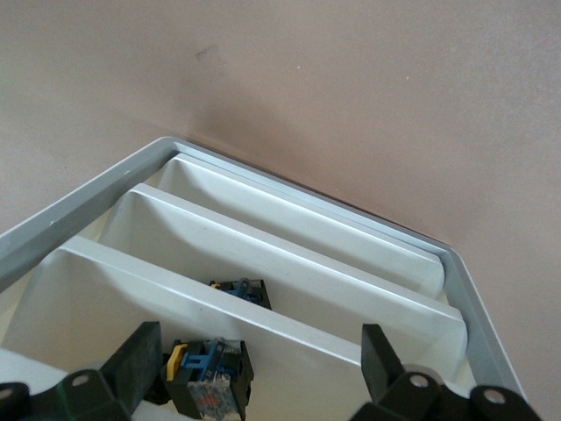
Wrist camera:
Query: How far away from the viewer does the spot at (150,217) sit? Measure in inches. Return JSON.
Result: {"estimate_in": 9.5}
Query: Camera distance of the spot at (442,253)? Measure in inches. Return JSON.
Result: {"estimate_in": 11.8}
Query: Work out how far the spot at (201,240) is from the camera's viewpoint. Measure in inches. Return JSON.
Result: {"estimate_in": 9.7}
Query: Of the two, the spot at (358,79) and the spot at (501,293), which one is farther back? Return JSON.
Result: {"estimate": "spot at (501,293)"}
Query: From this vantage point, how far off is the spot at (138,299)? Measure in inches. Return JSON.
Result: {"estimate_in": 7.3}
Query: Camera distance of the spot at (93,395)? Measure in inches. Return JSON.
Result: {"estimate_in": 3.8}
